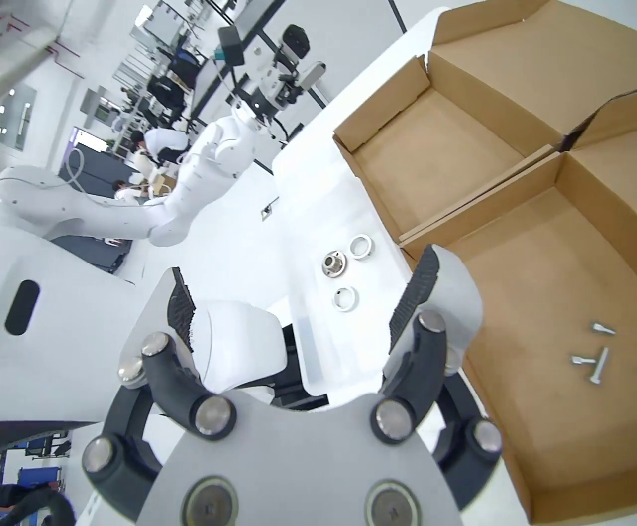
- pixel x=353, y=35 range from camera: 74.9 cm
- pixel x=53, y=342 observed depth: 28.2 cm
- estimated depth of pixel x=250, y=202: 223.5 cm
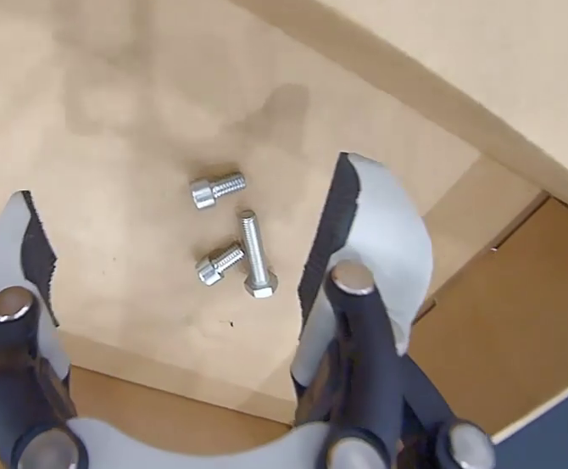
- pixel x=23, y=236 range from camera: 9.1 cm
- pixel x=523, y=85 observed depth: 9.4 cm
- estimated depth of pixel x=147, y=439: 21.8 cm
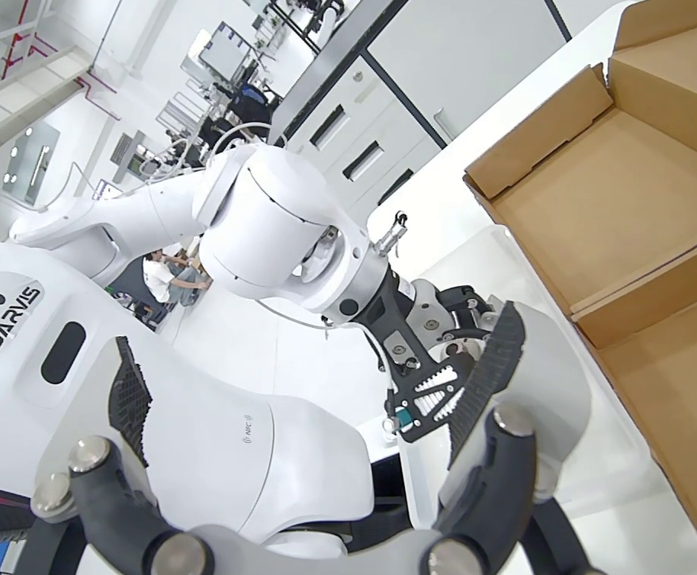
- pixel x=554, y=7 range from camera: 87.0 cm
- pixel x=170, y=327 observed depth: 432.7 cm
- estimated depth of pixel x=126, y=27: 482.2 cm
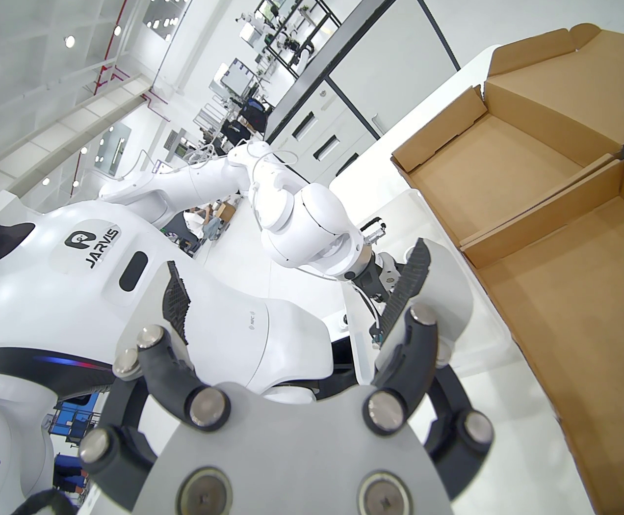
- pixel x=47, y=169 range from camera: 367.7 cm
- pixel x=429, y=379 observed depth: 6.8 cm
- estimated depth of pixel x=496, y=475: 27.0 cm
